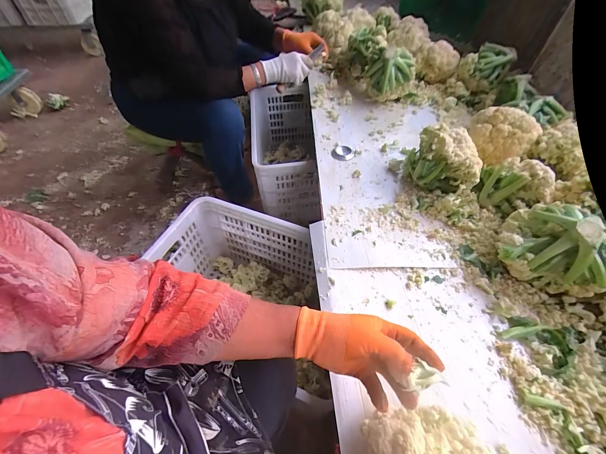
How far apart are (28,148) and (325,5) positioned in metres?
1.544

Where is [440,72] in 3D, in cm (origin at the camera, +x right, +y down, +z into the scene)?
(47.2, -53.3, 99.3)

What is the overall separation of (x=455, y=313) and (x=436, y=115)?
0.686 m

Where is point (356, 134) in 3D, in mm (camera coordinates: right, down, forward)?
(158, -277, 849)

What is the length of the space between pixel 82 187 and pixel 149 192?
299 mm

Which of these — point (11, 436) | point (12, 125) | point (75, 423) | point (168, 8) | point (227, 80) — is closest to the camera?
point (11, 436)

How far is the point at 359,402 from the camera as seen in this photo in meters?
0.420

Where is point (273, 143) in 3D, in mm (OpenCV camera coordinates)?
(-141, -388, 1311)

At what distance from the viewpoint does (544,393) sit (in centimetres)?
43.1

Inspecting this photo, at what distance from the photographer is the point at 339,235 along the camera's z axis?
2.041 feet

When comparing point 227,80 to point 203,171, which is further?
point 203,171

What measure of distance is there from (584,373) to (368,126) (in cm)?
73.5

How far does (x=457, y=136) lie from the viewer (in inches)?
24.40

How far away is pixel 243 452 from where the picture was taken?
347 mm

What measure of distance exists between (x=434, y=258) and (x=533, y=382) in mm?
244

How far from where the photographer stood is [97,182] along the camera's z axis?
121.3 centimetres

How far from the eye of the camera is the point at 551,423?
0.411 m

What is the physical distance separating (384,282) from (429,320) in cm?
10.0

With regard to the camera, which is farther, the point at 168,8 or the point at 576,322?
the point at 168,8

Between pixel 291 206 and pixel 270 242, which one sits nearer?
pixel 270 242

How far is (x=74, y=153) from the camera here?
1330 millimetres

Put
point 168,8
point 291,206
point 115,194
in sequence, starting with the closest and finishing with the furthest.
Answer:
point 168,8 < point 291,206 < point 115,194

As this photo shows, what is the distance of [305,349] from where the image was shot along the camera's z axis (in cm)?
34.4
